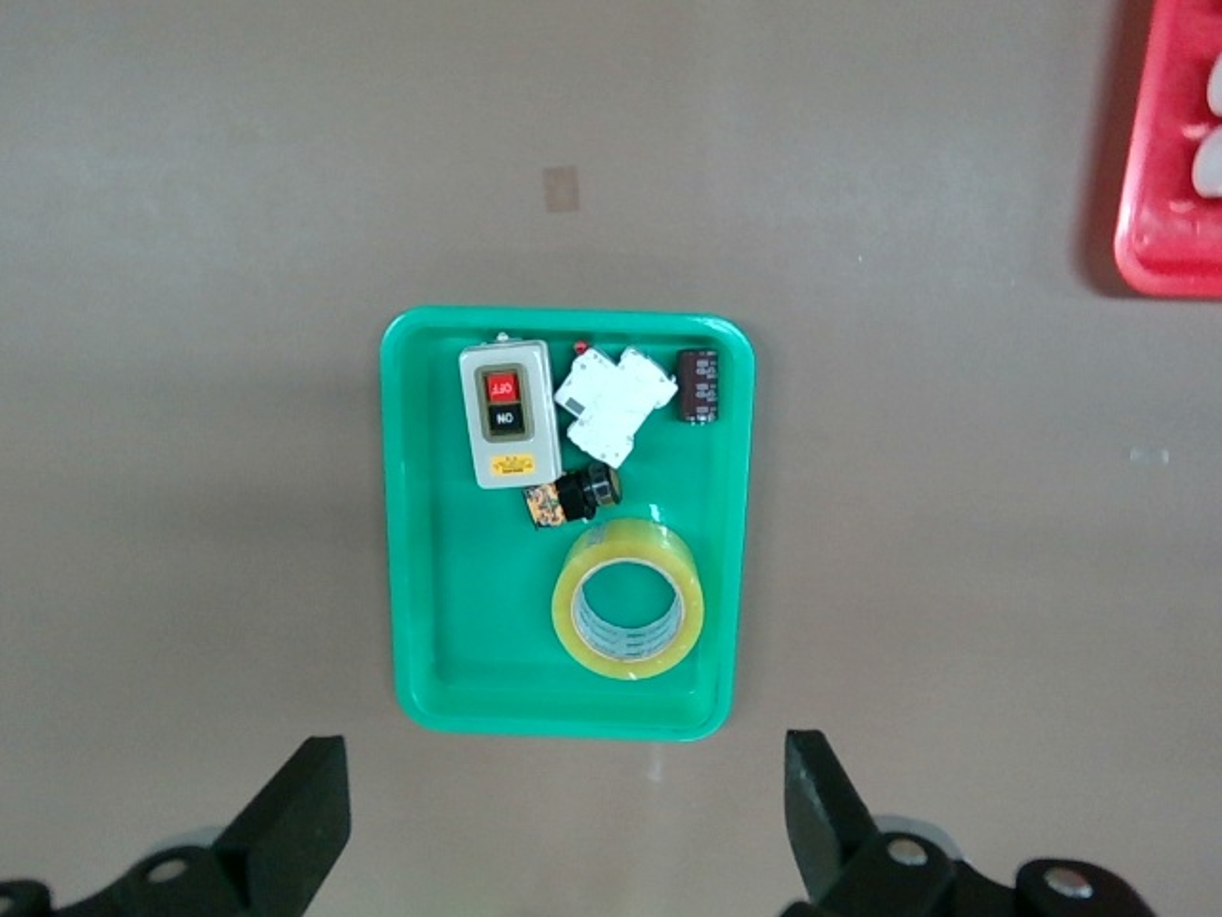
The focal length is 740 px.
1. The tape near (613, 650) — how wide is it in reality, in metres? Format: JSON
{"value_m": 0.109}
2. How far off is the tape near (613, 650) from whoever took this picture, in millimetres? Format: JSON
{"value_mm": 557}
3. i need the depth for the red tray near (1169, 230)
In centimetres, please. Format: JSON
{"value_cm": 50.5}
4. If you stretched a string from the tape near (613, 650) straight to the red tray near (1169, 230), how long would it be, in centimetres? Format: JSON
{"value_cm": 49.0}
